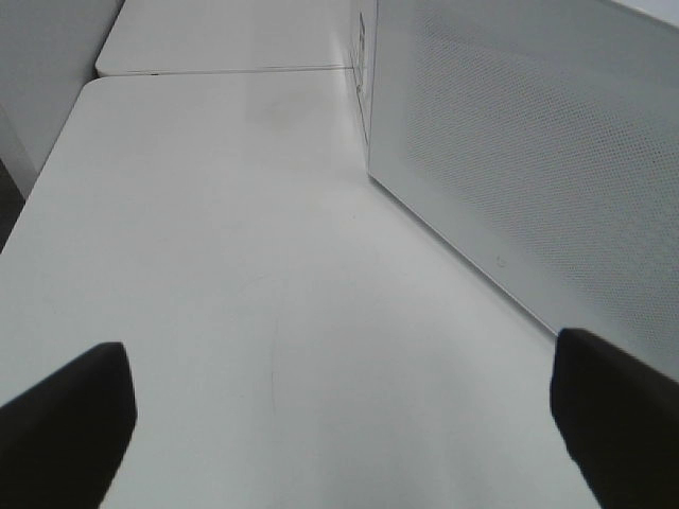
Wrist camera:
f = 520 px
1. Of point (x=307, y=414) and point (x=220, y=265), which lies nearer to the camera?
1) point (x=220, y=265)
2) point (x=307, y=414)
2
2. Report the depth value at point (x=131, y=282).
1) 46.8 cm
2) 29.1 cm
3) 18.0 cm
1
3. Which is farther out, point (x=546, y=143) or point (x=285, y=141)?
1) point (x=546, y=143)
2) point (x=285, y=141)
2
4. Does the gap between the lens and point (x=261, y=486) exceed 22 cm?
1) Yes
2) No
1
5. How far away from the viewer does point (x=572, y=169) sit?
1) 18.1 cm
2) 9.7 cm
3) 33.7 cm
3
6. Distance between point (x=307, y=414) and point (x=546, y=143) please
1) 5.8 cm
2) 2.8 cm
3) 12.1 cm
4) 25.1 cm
4
